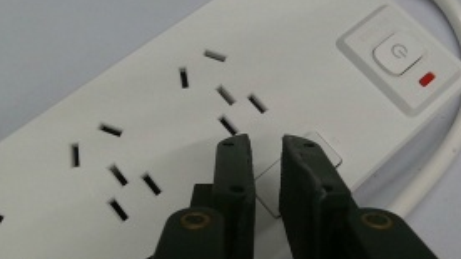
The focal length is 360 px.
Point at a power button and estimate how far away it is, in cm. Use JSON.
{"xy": [398, 50], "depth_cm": 12.7}
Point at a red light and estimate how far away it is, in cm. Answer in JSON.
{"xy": [428, 77], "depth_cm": 12.5}
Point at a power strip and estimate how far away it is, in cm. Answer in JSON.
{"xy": [301, 59], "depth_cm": 12.8}
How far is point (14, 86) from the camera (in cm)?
14.8
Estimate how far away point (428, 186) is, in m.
0.131
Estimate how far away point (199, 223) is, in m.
0.072
